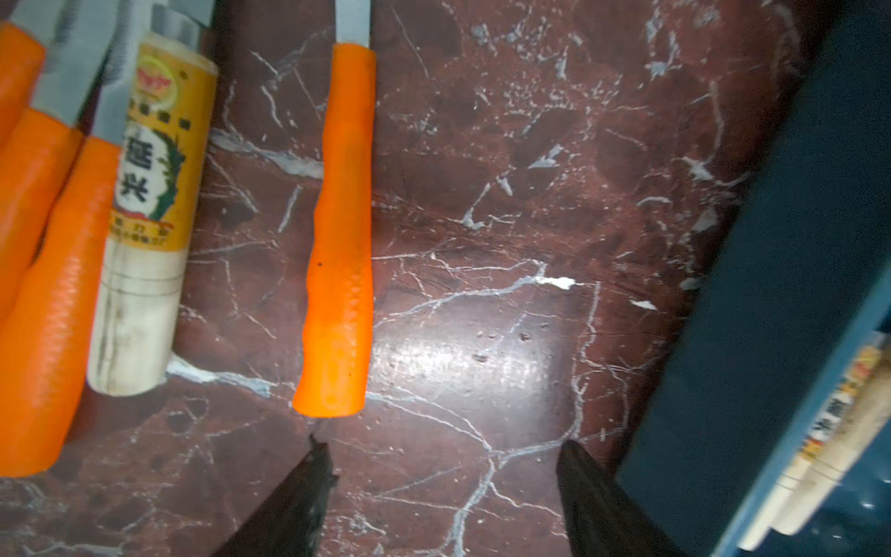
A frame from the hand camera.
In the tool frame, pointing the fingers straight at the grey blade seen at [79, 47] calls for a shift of 5.0 in to the left and 4.2 in up.
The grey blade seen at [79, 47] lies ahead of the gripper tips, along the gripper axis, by 2.7 in.
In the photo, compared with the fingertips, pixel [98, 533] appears lower.
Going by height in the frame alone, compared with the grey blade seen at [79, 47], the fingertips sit lower.
